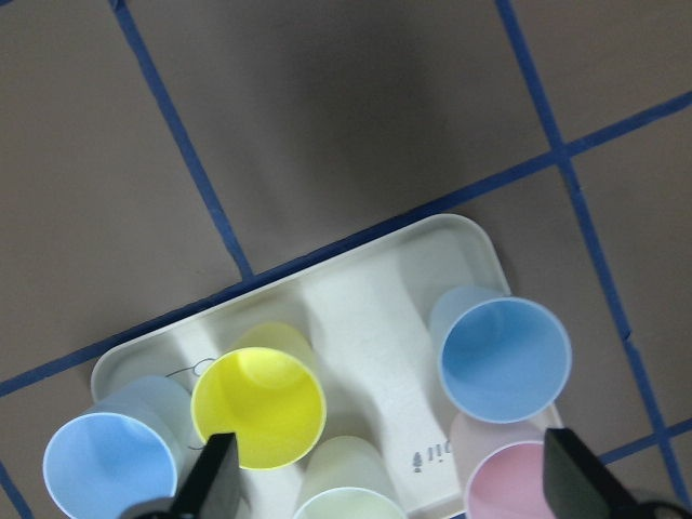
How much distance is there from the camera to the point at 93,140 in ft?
1.110

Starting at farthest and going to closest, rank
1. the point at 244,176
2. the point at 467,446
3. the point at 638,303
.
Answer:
the point at 638,303 → the point at 244,176 → the point at 467,446

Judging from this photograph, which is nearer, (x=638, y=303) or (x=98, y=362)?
(x=98, y=362)

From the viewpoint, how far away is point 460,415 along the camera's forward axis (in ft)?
1.192

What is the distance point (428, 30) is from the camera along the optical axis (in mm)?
339

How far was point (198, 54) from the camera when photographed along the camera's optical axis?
1.095 feet

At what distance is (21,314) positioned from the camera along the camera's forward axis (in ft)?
1.161

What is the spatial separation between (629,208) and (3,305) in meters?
0.453

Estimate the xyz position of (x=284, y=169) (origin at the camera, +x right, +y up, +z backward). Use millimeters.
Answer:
(-44, 64, -347)

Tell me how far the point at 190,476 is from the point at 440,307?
245 millimetres

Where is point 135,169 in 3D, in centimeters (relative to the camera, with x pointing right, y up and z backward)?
(-14.6, 6.3, -34.3)

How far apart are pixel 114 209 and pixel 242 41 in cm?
14.4

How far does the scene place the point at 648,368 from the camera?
1.262 feet

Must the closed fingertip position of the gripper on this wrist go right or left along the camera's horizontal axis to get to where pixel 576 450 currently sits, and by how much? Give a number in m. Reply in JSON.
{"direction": "right", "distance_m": 0.046}

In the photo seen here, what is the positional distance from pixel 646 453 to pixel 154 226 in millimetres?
413

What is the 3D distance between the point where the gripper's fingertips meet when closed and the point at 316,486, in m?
0.175

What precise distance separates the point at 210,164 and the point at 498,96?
0.672 feet

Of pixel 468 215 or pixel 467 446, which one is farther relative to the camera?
pixel 468 215

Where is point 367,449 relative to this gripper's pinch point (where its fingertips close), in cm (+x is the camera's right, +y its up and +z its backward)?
(0.0, -7.6, -19.5)

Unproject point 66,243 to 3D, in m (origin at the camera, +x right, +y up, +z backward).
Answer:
(-0.196, 0.012, -0.348)

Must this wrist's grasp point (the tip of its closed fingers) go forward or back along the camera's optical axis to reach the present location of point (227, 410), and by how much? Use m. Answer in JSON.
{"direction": "forward", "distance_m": 0.160}

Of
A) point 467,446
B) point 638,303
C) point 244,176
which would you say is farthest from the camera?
point 638,303

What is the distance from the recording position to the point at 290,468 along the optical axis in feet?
1.236

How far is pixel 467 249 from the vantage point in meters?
0.357

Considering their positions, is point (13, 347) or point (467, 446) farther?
point (13, 347)

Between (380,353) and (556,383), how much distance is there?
123 mm

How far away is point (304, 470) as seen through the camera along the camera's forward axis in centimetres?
37.7
